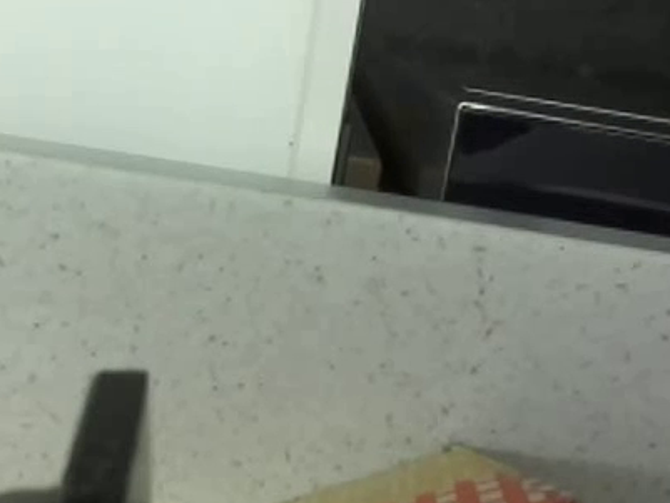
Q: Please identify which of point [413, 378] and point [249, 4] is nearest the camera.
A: Point [413, 378].
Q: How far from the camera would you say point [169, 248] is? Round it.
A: Estimated at 0.36 meters.
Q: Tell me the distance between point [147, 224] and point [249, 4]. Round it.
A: Somewhere around 0.17 meters.
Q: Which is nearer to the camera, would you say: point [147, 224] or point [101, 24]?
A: It's point [147, 224].
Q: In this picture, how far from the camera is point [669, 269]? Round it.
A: It's roughly 0.37 meters from the lens.
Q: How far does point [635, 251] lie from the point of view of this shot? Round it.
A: Close to 0.37 meters.
